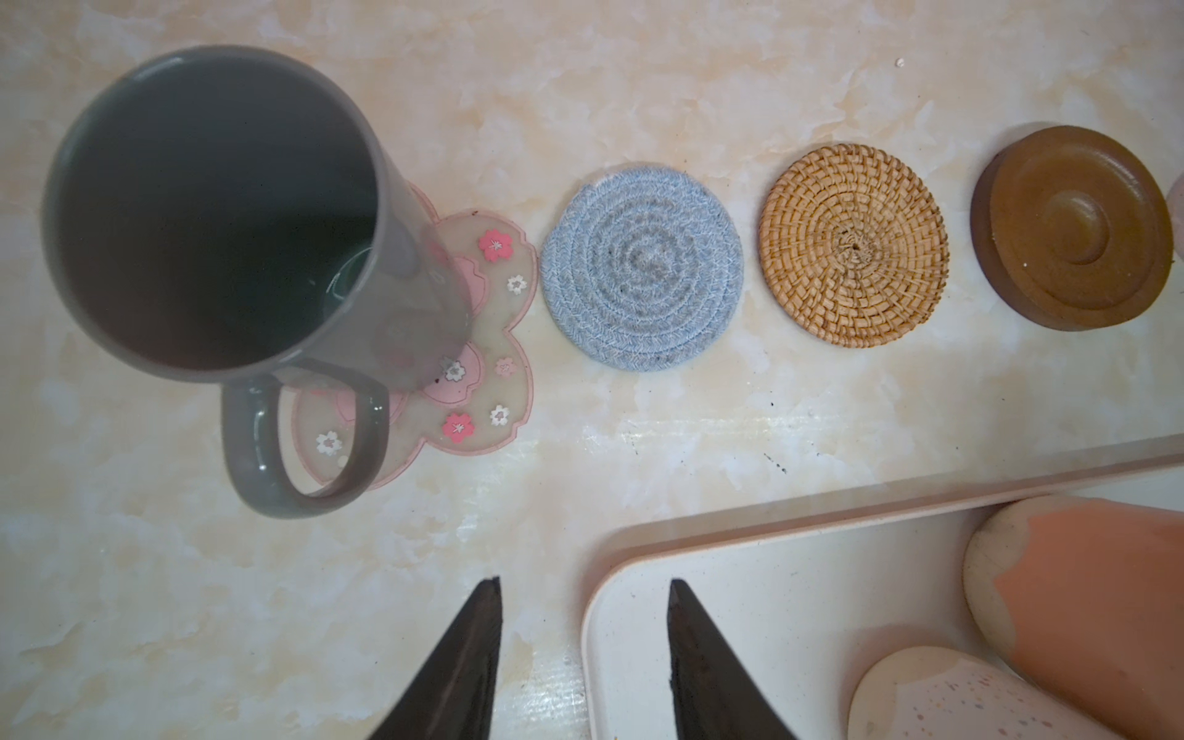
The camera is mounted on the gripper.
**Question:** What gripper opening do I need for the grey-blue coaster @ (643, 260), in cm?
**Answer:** The grey-blue coaster @ (643, 260) is approximately 10.8 centimeters in width.

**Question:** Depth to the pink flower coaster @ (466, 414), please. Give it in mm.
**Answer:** The pink flower coaster @ (466, 414) appears at a camera distance of 211 millimeters.

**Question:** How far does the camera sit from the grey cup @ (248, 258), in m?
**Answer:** From the lens, the grey cup @ (248, 258) is about 0.156 meters away.

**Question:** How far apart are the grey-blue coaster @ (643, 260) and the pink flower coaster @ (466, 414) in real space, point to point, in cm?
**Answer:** The actual distance between the grey-blue coaster @ (643, 260) and the pink flower coaster @ (466, 414) is close to 11.9 centimeters.

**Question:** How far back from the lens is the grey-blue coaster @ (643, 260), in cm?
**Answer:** From the lens, the grey-blue coaster @ (643, 260) is about 22.0 centimeters away.

